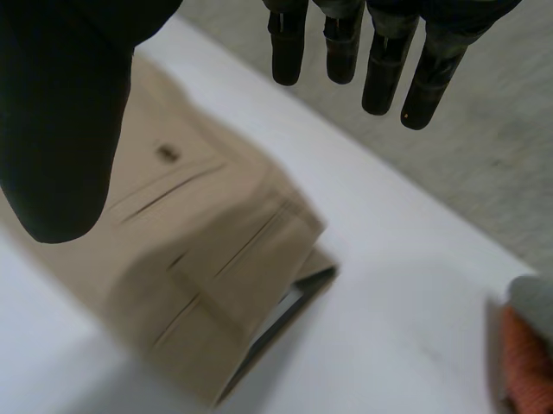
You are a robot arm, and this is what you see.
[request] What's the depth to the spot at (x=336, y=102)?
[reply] Maybe 64.3 cm.
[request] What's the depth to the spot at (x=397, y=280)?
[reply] Maybe 34.1 cm.
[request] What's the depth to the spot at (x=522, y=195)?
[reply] Maybe 54.6 cm.
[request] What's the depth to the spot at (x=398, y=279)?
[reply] Maybe 34.4 cm.
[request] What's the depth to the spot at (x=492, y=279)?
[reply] Maybe 45.1 cm.
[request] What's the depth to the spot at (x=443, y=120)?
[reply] Maybe 56.5 cm.
